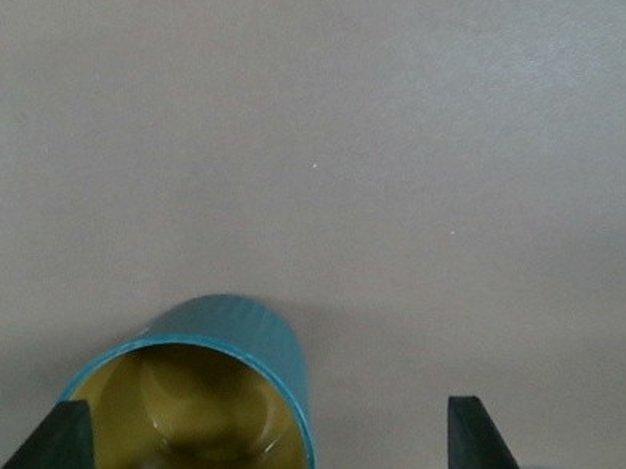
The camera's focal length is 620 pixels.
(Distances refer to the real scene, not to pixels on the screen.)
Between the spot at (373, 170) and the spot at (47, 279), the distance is 15.2 cm.
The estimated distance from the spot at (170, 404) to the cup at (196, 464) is 2.7 cm.
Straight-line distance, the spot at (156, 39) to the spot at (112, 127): 4.4 cm.
